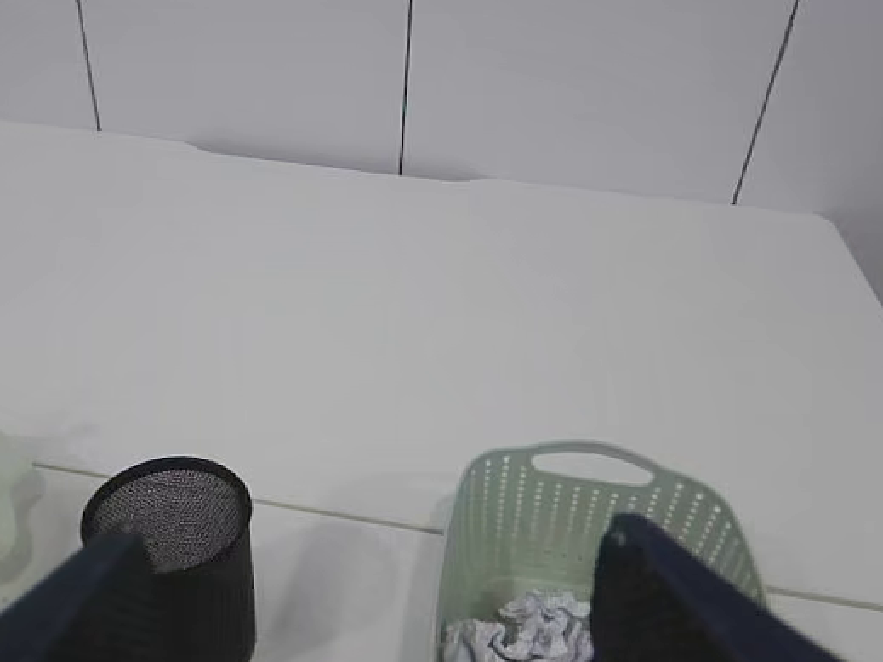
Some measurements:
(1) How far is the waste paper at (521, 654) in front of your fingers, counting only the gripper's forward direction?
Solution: About 8.9 inches.
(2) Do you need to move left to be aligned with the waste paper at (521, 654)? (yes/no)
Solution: No.
